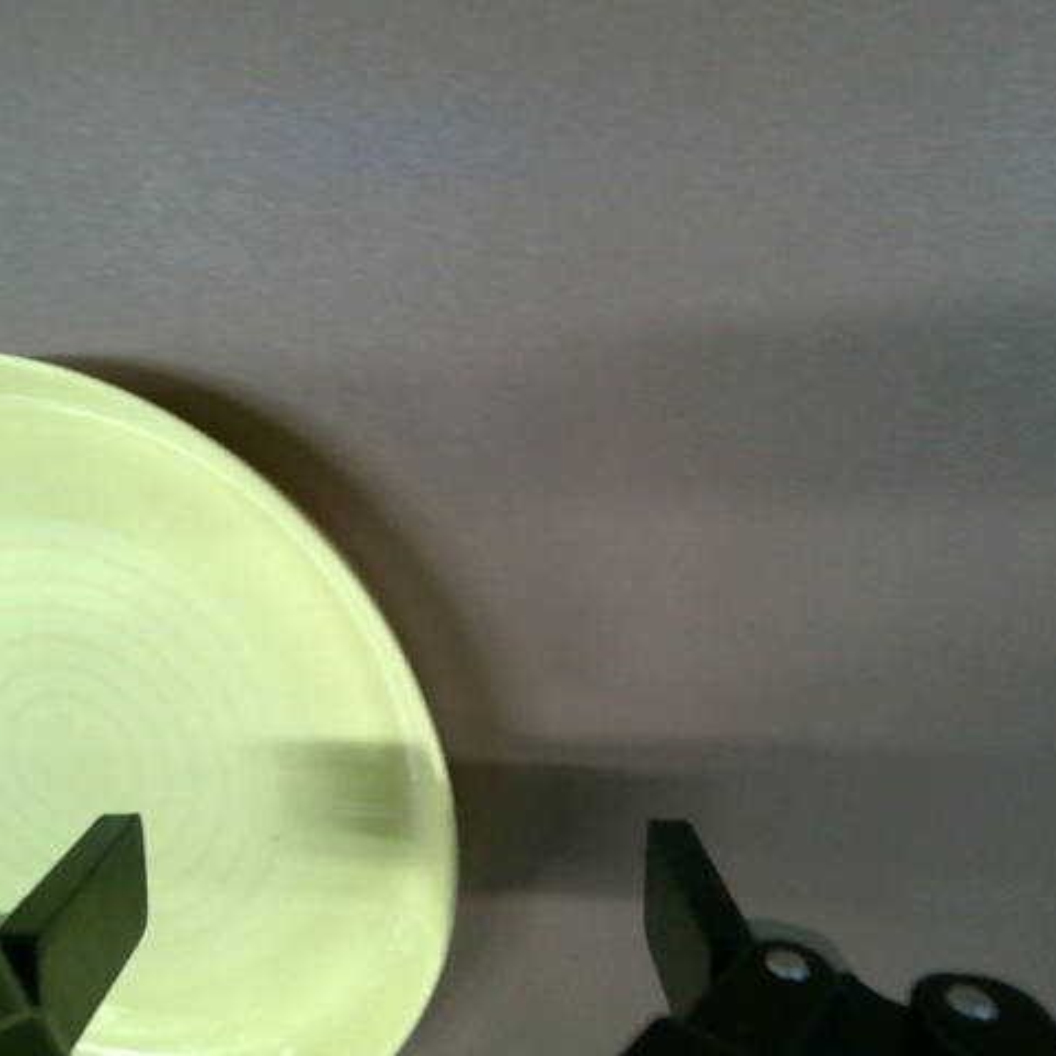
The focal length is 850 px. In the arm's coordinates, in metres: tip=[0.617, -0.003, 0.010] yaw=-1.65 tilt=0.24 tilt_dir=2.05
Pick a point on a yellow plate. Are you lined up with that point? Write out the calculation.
Yellow plate: at (40, 705)
Where the gripper would land: (409, 830)
Offset right in the image ≈ -0.084 m
Offset up in the image ≈ 0.017 m
Image right, in the arm's axes = (cos(yaw), sin(yaw)) = (cos(-1.65), sin(-1.65)) = (-0.079, -0.997)
Image up, in the arm's axes = (-sin(yaw), cos(yaw)) = (0.997, -0.079)
Move = offset right × image right + offset up × image up = -0.084 × (-0.079, -0.997) + 0.017 × (0.997, -0.079) = (0.024, 0.082) m
New position = tip + move = (0.617, -0.003) + (0.024, 0.082) = (0.641, 0.079) m
Length of the move = √(0.024² + 0.082²) = 0.085 m
Lined up (within 0.02 m)? 0.085 ≥ 0.02, so no
